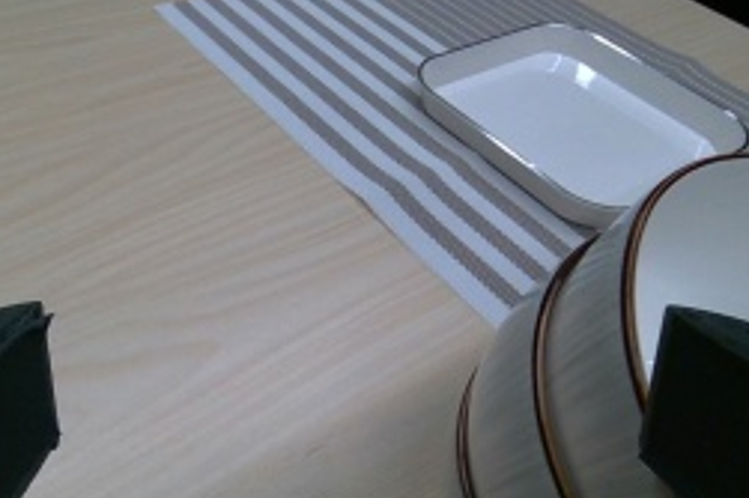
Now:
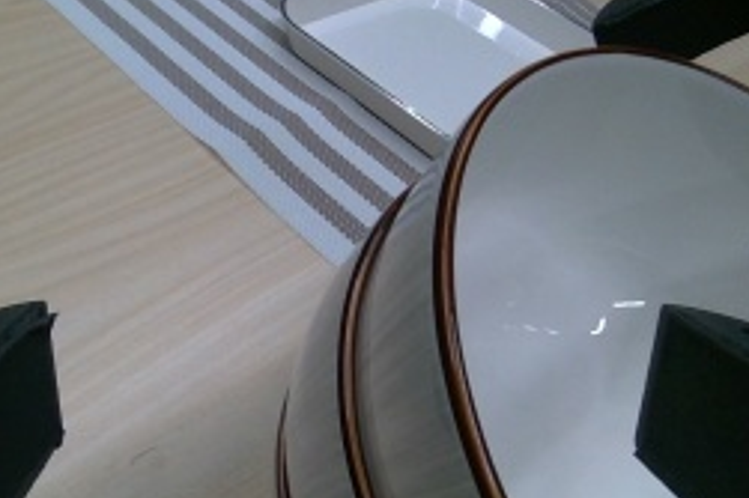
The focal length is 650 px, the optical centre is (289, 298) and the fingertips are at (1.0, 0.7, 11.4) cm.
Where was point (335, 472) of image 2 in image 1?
[526, 451]
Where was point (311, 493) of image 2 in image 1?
[498, 471]
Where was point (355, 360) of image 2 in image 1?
[545, 372]
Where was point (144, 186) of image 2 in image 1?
[304, 227]
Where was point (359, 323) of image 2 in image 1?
[548, 347]
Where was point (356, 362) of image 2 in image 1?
[547, 374]
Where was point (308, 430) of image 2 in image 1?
[499, 424]
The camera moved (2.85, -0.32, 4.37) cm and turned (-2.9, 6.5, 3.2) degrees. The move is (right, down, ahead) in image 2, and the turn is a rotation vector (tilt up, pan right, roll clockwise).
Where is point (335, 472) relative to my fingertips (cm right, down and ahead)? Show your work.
In image 1: (526, 451)
Lens distortion: small
Without the rotation = (526, 451) rotated by (2.9, -6.5, -3.2) degrees = (450, 401)
Parallax in x = 450 - 335 = 115 px
Pixels from centre = 450 - 289 = 161 px
Depth = (focal length * move right - pixels from centre * move ahead) / parallax = (650 * 2.85 - 161 * 4.37) / 115 = (1852.5 - 703.57) / 115 = 1148.93 / 115 = 10.0 cm
Right of the camera = (x - centre x) * depth / focal length = (335 - 289) * 10.0 / 650 = 0.7 cm
Down from the camera = (y - centre y) * depth / focal length = (472 - 298) * 10.0 / 650 = 2.7 cm
From the fingertips = (right, down, depth) - fingertips = (0.7, 2.7, 10.0) - (1.0, 0.7, 11.4) = (-0.3, 2.0, -1.4) cm
Between the fingers? maybe
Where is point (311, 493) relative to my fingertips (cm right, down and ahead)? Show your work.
In image 1: (498, 471)
Lens distortion: small
Without the rotation = (498, 471) rotated by (2.9, -6.5, -3.2) degrees = (425, 422)
Parallax in x = 425 - 311 = 114 px
Pixels from centre = 425 - 289 = 136 px
Depth = (focal length * move right - pixels from centre * move ahead) / parallax = (650 * 2.85 - 136 * 4.37) / 114 = (1852.5 - 594.32) / 114 = 1258.18 / 114 = 11.0 cm
Right of the camera = (x - centre x) * depth / focal length = (311 - 289) * 11.0 / 650 = 0.4 cm
Down from the camera = (y - centre y) * depth / focal length = (493 - 298) * 11.0 / 650 = 3.3 cm
From the fingertips = (right, down, depth) - fingertips = (0.4, 3.3, 11.0) - (1.0, 0.7, 11.4) = (-0.6, 2.6, -0.4) cm
Between the fingers? no
